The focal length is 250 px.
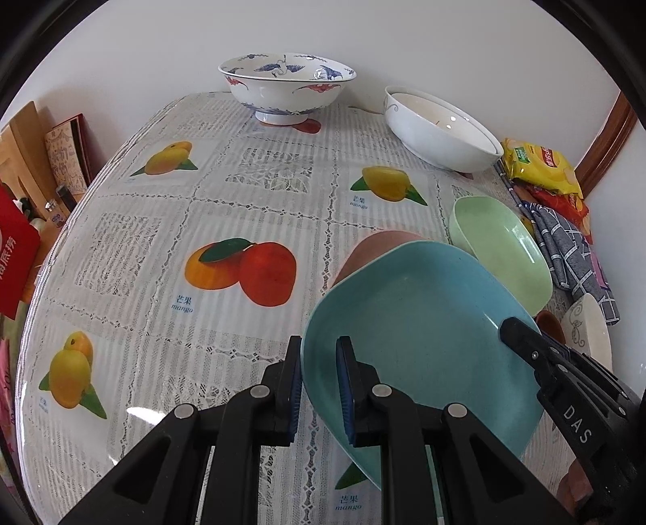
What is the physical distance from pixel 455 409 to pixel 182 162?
0.986 ft

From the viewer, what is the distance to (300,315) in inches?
6.50

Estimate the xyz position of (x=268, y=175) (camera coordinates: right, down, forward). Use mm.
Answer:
(-50, -104, 224)

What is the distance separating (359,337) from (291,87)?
0.25 m

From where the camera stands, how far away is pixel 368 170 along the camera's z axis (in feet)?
0.80

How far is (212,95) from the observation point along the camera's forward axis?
1.038 ft

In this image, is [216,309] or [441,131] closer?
[216,309]

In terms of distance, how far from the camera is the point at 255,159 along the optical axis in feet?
0.77

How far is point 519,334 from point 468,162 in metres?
0.24

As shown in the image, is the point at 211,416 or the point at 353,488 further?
the point at 353,488

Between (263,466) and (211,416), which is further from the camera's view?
(263,466)

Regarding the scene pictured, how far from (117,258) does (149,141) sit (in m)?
0.19

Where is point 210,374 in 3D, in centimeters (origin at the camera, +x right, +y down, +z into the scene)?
(-6.8, 5.8, 13.7)

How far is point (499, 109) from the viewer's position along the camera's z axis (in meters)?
0.31

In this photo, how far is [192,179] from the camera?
0.685ft

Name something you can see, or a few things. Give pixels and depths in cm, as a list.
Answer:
- green plate [501,246]: 23.9 cm
- blue-patterned bowl [286,87]: 20.0 cm
- blue square plate [424,330]: 14.6 cm
- pink plate [375,246]: 16.2 cm

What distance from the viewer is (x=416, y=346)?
141 millimetres

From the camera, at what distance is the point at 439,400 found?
0.417 feet
